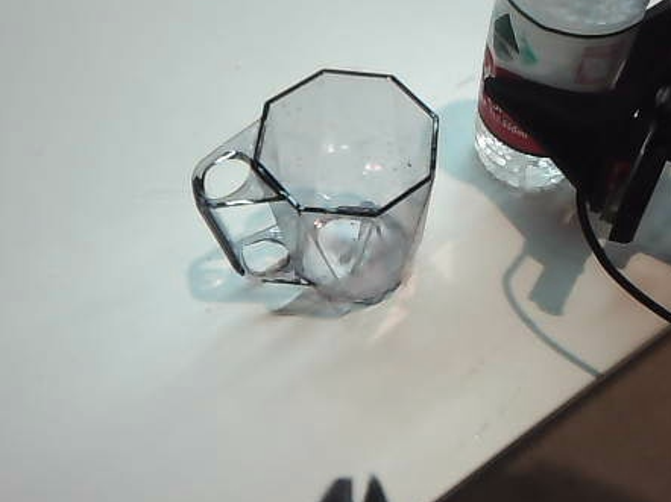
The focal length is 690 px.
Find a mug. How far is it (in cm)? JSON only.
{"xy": [339, 152], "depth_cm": 34.7}
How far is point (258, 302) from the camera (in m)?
0.368
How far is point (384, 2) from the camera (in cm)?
48.9
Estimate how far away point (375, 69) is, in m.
0.456
